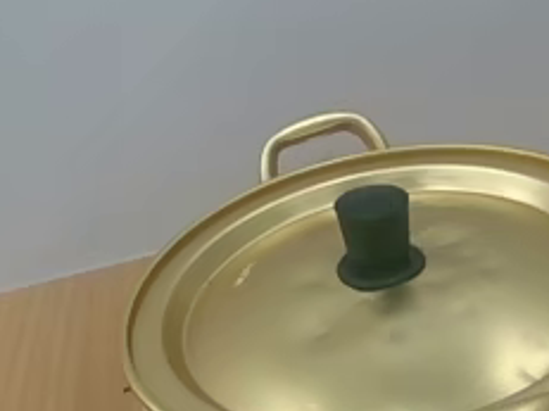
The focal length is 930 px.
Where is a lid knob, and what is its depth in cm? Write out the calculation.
Pixel: (381, 257)
Opposite edges: (378, 185), (382, 287)
Size in the image = sqrt((382 - 378)^2 + (287 - 185)^2) = 102 px
True size ≈ 3.1 cm
Distance from the camera = focal length * true size / size in the image = 930 * 3.1 / 102 = 28.3 cm
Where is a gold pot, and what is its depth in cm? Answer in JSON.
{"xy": [443, 324], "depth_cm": 26.3}
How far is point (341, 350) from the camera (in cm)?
26.2
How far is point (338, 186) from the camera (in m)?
0.353
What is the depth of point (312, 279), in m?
0.295
